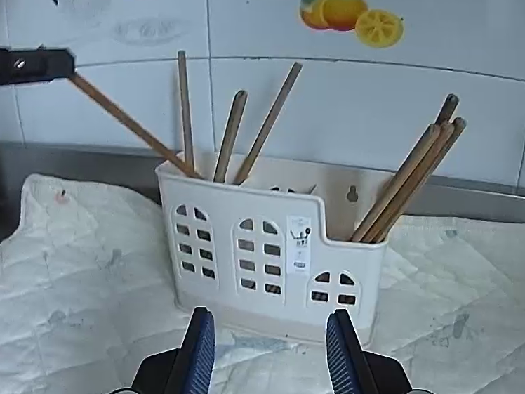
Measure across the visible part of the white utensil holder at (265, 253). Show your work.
Real size ~ 15.6 cm
Opposite edges: (257, 332), (276, 158)
Size in the image = sqrt((276 - 257)**2 + (332 - 158)**2) = 175 px
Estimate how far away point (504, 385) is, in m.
0.301
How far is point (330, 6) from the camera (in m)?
0.376
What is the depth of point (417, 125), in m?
0.400
